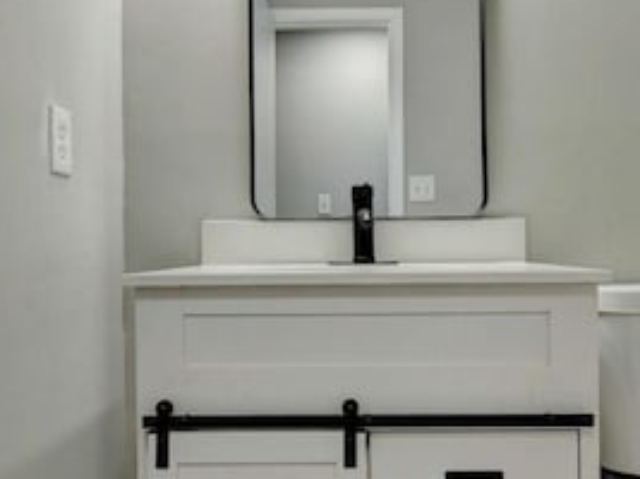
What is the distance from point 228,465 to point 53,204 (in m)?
0.58

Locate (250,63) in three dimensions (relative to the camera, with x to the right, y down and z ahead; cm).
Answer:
(-16, -44, 169)

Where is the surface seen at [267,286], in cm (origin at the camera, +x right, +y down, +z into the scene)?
(-9, 8, 119)

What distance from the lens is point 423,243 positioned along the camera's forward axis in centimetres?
166

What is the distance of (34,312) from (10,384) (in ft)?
0.45

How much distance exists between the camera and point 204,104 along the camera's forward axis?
1705 mm

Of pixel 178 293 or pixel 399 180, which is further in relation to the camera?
pixel 399 180

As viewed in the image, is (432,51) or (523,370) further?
(432,51)

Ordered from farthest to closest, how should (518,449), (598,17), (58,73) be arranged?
1. (598,17)
2. (58,73)
3. (518,449)

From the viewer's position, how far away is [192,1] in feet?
5.55

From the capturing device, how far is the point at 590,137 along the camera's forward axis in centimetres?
163

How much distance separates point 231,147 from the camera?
171 centimetres

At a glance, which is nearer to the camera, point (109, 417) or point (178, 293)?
point (178, 293)

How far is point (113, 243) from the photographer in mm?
1658

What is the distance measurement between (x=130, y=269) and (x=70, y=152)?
1.34 ft

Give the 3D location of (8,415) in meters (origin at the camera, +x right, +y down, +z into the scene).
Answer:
(-0.49, 0.28, 1.15)

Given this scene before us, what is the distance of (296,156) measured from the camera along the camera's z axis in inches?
66.4

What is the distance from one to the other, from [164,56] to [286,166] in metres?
0.40

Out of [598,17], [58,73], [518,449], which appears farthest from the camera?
[598,17]

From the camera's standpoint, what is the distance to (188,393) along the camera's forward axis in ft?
3.95

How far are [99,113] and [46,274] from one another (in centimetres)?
44

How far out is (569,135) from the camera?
64.4 inches

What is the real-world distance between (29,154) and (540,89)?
114 centimetres
